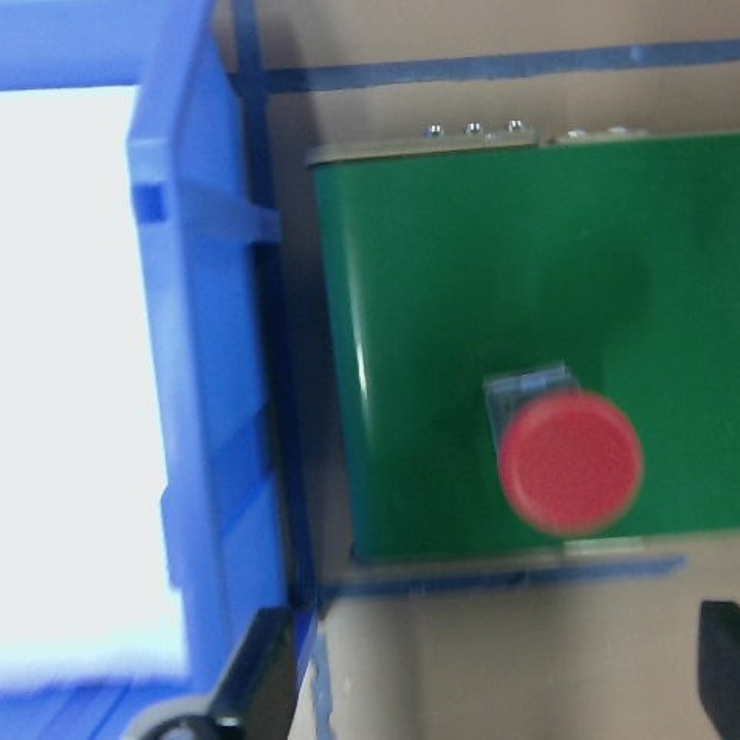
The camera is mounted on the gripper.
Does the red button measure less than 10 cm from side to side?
Yes

